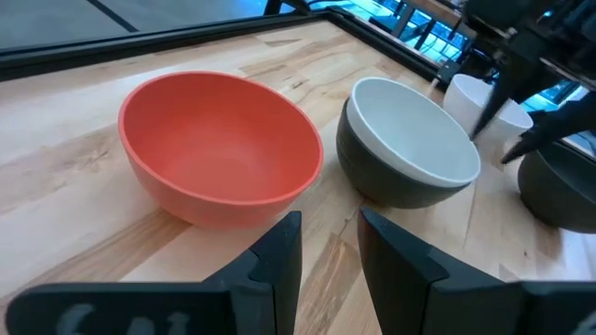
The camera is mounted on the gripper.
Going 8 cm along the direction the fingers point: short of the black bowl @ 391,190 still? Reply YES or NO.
YES
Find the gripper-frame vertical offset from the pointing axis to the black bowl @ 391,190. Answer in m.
The gripper's vertical error to the black bowl @ 391,190, expressed in its own frame, is 0.056 m down.
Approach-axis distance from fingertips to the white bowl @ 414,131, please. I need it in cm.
Only counting the approach direction, the white bowl @ 414,131 is forward of the fingertip plane by 26.5 cm.
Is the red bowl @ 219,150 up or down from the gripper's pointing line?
To aim directly at the red bowl @ 219,150, the end effector must shift, in its own frame, down.
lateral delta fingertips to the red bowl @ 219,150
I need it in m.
Measured left/right from the fingertips, the red bowl @ 219,150 sits 0.089 m to the left.
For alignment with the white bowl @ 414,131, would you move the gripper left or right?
To line up with the white bowl @ 414,131, the gripper must shift right.
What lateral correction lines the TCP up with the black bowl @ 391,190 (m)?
The TCP must translate sideways to align with the black bowl @ 391,190, by 0.073 m to the right.
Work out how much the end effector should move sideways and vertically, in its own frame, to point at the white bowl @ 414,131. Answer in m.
The sideways and vertical offset from the gripper's axis to the white bowl @ 414,131 is 0.128 m to the right and 0.025 m down.
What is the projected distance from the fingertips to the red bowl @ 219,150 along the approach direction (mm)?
Counting only the direction the gripper points, the red bowl @ 219,150 is ahead of the jaw tips by 183 mm.
